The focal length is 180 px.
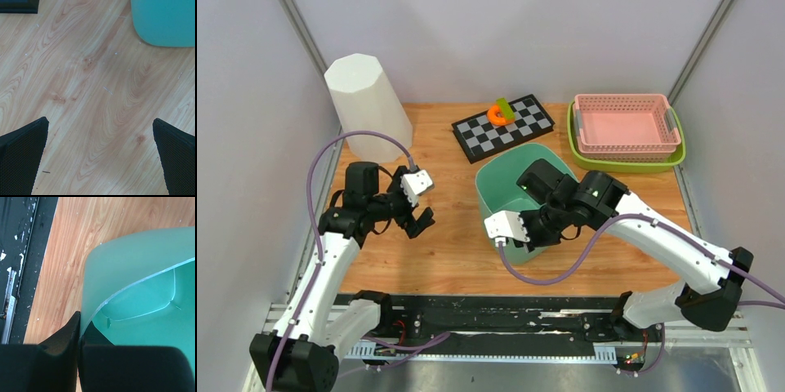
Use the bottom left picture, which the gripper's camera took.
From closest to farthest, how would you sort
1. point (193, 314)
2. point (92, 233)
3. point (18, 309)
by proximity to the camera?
point (193, 314) < point (92, 233) < point (18, 309)

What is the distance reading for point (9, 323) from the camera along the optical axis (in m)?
0.37

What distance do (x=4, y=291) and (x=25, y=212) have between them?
156 mm

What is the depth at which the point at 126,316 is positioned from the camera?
320mm

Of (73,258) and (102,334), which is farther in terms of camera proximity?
(73,258)

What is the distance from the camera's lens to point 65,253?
33.5 centimetres

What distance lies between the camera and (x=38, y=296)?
1.167ft

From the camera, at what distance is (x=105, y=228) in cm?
33.2

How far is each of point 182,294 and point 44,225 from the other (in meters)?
0.27

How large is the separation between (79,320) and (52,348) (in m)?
0.05

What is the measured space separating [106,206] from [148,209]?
0.08 m

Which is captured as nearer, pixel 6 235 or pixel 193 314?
pixel 193 314

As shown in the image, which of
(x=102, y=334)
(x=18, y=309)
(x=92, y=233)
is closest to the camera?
(x=102, y=334)

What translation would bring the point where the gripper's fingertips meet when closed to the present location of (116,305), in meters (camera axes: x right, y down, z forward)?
(0.046, 0.002, 0.161)

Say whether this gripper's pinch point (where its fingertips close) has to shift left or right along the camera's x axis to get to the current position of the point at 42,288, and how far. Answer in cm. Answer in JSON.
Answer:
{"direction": "left", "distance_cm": 9.8}

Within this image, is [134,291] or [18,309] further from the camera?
[18,309]

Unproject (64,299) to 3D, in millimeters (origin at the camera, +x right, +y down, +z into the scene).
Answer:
(-71, 11, 368)

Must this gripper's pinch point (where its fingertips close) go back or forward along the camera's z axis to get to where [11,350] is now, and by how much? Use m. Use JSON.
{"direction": "back", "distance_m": 0.115}

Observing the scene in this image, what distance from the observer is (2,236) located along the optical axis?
304 millimetres

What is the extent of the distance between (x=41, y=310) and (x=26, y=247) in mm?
130

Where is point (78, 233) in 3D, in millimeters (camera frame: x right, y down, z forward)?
(-36, -115, 326)

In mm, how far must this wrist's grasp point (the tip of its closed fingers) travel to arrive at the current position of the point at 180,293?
215

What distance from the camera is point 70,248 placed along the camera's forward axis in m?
0.33

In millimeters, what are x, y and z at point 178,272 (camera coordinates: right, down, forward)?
(133, -37, 291)

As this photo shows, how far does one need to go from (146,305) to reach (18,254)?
255 millimetres

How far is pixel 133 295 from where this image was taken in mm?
306

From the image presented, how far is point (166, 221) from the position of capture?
0.35 m
